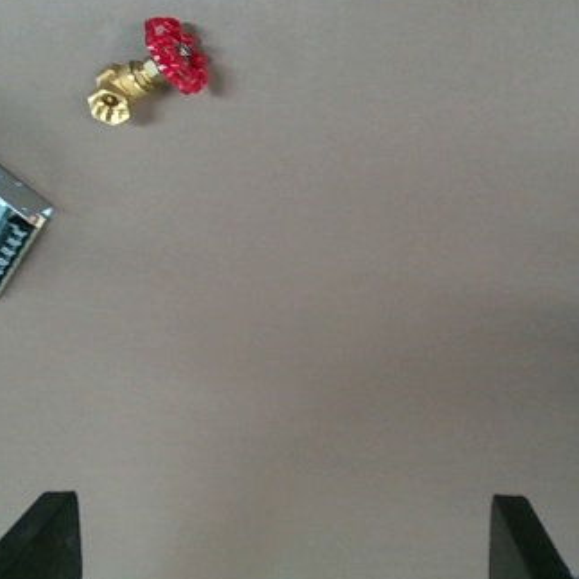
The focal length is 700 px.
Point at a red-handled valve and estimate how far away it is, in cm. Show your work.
Pixel: (176, 63)
Endpoints: (98, 86), (196, 46)
Apparent span = √((196 − 98)² + (86 − 46)²) = 106 px
Actual span ≈ 6.7 cm
Depth = focal length × actual span ÷ apparent span = 700 × 6.7 ÷ 106 = 44.2 cm
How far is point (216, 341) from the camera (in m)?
0.520
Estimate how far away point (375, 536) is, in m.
0.556
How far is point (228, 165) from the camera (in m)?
0.479
